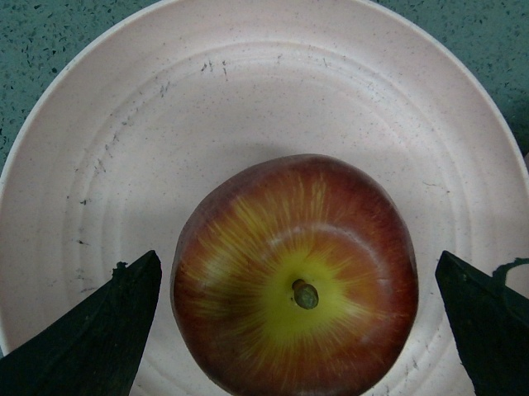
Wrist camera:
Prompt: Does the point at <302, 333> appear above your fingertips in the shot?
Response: no

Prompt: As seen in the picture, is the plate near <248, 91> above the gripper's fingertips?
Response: yes

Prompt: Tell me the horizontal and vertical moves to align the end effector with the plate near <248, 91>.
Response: 1.7cm left; 3.5cm up

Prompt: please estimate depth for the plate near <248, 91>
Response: 15.8cm

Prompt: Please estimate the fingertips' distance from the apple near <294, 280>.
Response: 1.9cm

